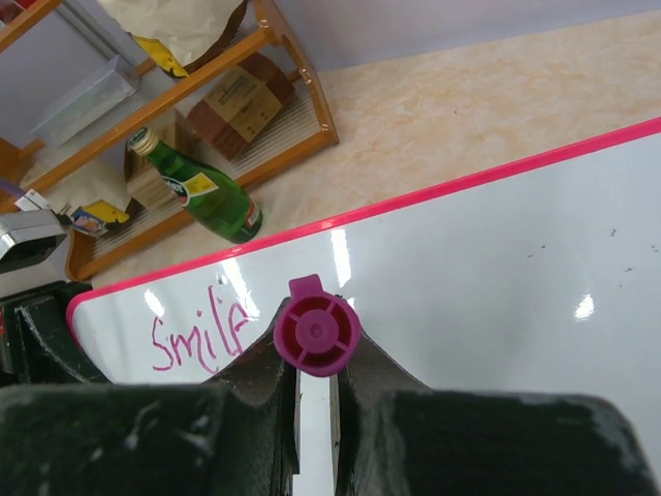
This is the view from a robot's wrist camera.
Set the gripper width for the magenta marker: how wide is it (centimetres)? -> 1.6
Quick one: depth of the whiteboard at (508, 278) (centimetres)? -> 18.4
